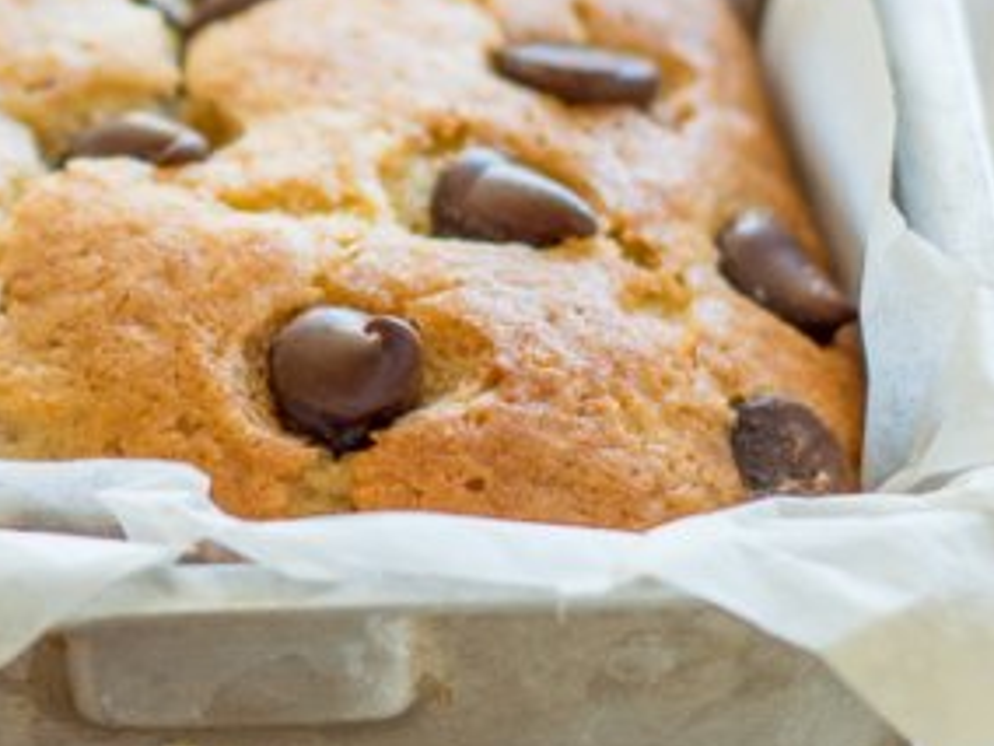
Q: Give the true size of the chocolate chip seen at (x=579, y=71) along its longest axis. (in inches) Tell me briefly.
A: Judging from the image, the chocolate chip seen at (x=579, y=71) is about 0.5 in long.
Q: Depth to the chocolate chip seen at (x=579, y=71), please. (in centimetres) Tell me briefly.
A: From the lens, the chocolate chip seen at (x=579, y=71) is about 38.9 cm away.
